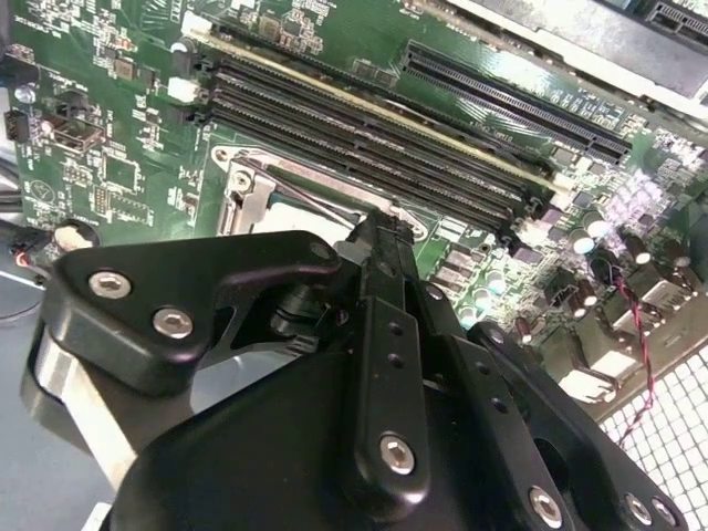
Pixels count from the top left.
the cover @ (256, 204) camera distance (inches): 7.8
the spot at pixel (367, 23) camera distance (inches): 6.1
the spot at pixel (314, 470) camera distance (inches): 2.5
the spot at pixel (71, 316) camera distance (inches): 2.6
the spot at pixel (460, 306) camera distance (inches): 8.9
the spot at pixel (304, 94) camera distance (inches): 6.6
